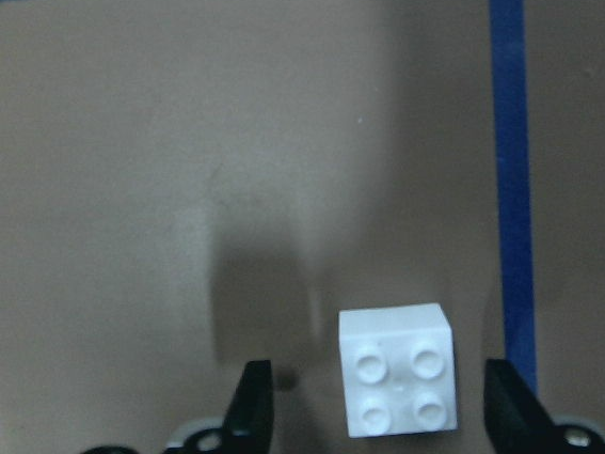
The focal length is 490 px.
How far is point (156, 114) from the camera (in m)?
0.154
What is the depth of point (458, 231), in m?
0.162
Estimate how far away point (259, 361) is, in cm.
15.2
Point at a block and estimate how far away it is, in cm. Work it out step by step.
Pixel: (395, 349)
Opposite edges: (393, 307), (403, 433)
Span in the image = √((403 - 393)² + (433 - 307)²) = 126 px
True span ≈ 3.8 cm
Distance from the camera = focal length × true span / span in the image = 490 × 3.8 / 126 = 14.8 cm
